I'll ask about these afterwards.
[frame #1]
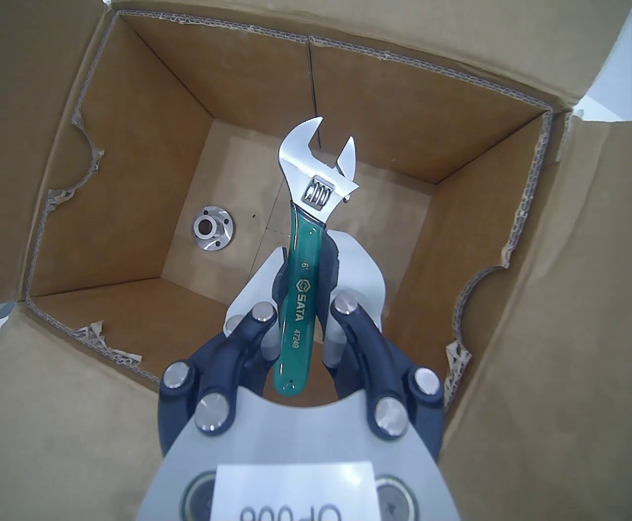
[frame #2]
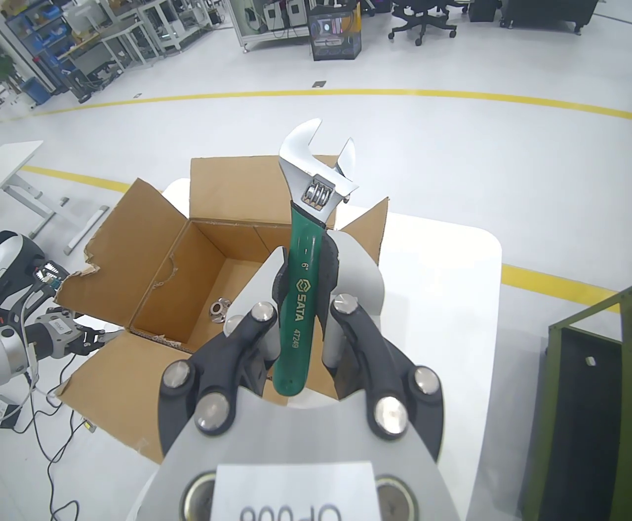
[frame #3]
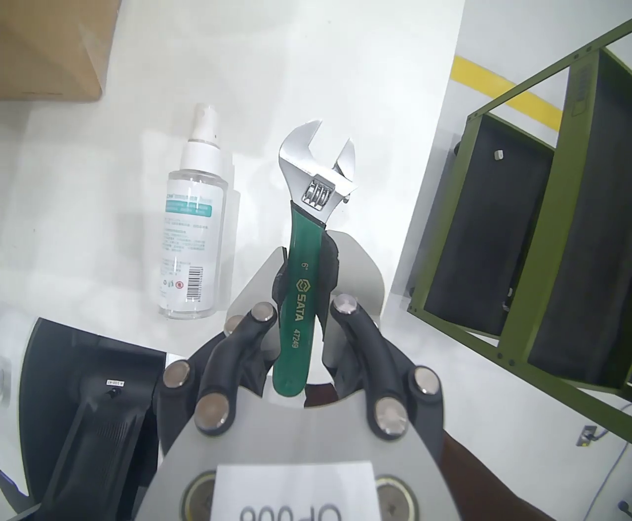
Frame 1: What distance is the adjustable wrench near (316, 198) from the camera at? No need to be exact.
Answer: 120 millimetres.
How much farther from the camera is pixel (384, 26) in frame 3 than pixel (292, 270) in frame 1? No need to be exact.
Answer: 127 millimetres.
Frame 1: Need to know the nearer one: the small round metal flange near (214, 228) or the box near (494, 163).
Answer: The box.
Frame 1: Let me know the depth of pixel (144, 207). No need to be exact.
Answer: 254 millimetres.
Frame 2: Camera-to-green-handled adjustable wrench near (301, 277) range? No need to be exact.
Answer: 125 millimetres.
